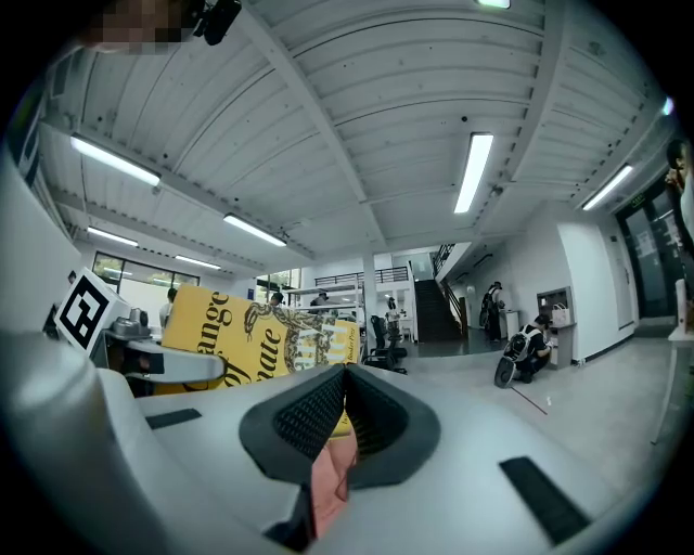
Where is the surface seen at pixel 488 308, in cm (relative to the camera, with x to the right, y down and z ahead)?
(364.2, 67.7, 342.0)

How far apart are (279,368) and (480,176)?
2.109 meters

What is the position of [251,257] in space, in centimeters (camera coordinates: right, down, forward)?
(-256.2, -65.9, 396.8)

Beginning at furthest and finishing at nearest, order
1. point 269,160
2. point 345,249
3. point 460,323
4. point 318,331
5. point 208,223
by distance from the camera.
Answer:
point 460,323
point 345,249
point 208,223
point 269,160
point 318,331

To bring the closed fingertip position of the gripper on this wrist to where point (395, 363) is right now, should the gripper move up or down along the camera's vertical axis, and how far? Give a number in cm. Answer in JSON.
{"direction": "down", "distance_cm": 133.6}

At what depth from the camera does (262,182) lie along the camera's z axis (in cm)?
176.2

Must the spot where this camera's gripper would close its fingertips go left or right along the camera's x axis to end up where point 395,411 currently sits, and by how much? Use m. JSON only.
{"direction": "right", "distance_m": 0.027}

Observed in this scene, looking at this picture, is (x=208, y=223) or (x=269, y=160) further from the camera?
(x=208, y=223)

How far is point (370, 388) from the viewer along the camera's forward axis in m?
0.076

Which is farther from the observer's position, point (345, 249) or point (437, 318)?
point (437, 318)

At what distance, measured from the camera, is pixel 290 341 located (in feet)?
0.635

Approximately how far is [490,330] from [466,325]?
749 millimetres

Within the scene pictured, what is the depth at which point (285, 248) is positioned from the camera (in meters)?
3.635

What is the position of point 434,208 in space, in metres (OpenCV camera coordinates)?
(1.453, -1.229, 2.408)

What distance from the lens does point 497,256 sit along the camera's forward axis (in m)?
3.345

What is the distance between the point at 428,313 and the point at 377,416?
5.591 m

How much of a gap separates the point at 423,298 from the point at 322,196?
4.617 metres

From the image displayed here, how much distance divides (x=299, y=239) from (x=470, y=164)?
308.6cm

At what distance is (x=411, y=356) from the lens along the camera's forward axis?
3.241m

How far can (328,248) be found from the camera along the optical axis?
388.0 cm

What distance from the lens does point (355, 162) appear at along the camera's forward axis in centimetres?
159.5

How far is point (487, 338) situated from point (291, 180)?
18.095 ft

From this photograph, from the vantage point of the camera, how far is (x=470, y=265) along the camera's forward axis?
14.526ft

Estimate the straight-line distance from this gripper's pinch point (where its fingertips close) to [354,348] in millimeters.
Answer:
130

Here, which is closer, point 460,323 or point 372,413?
point 372,413

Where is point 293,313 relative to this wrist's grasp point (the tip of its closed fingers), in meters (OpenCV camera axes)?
(-0.063, -0.012, 0.099)

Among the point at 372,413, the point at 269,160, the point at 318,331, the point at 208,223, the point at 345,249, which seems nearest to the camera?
the point at 372,413
